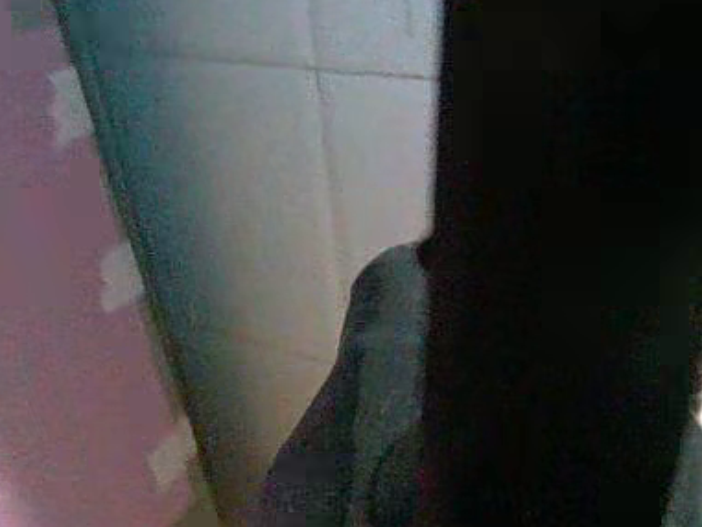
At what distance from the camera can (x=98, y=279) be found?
1.497 ft

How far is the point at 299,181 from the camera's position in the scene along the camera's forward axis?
488 mm

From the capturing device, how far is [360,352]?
0.077 metres

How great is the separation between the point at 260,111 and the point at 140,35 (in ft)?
0.302

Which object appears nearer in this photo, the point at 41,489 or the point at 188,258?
the point at 41,489

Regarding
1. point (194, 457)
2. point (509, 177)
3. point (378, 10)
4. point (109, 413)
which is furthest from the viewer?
point (194, 457)

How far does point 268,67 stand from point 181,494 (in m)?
0.307

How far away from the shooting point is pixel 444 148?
0.195 feet

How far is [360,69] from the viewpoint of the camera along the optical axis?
424 mm

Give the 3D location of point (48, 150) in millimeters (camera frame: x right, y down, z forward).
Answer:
(-158, -60, 414)

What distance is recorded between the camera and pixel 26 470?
420 millimetres

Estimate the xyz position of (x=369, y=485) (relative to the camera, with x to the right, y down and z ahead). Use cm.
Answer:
(0.2, 1.8, 6.1)

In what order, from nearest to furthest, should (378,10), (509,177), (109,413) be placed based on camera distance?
(509,177), (378,10), (109,413)

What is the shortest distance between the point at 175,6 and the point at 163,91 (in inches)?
2.41

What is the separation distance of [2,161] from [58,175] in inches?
1.41

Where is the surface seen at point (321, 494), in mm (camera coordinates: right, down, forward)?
(-2, 19, 63)

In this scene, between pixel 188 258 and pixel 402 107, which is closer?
pixel 402 107

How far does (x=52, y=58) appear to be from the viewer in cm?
41.0

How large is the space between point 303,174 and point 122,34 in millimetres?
146

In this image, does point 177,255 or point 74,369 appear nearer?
point 74,369

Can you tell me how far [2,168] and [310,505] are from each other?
37.3 centimetres

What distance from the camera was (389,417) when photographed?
67mm

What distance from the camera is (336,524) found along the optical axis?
0.200 feet
